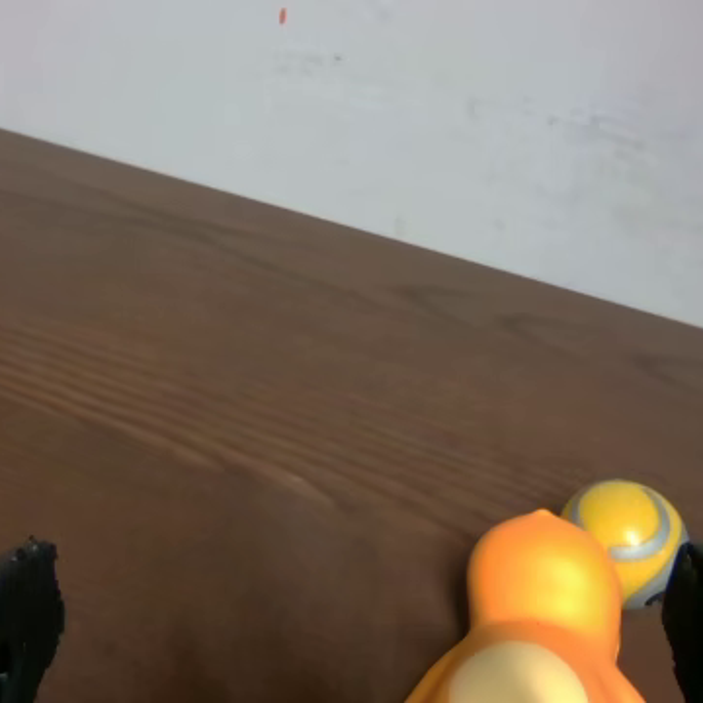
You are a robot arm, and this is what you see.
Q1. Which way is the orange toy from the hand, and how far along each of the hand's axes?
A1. right 0.058 m, down 0.103 m and forward 0.068 m

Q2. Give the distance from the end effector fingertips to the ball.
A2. 0.226 m

